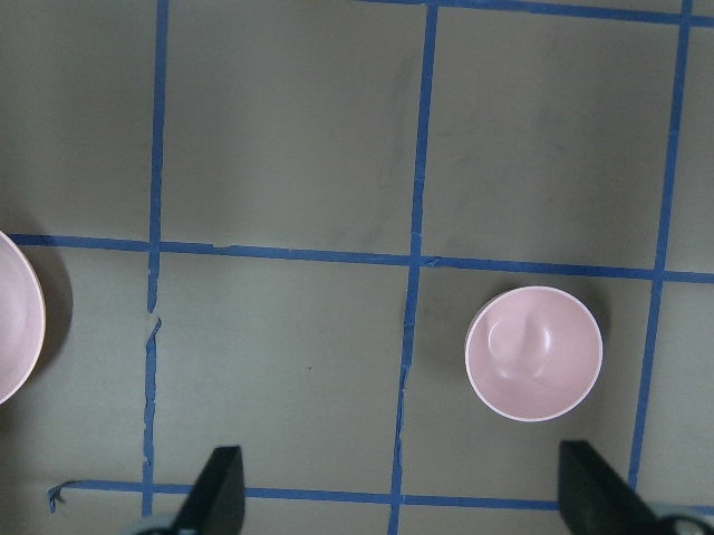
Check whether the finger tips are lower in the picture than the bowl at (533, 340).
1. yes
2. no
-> 1
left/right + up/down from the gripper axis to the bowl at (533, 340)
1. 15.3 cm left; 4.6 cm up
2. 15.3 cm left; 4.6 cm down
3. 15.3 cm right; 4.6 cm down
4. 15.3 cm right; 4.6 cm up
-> 3
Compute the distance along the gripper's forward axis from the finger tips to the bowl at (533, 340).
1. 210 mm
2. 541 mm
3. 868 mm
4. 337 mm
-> 4
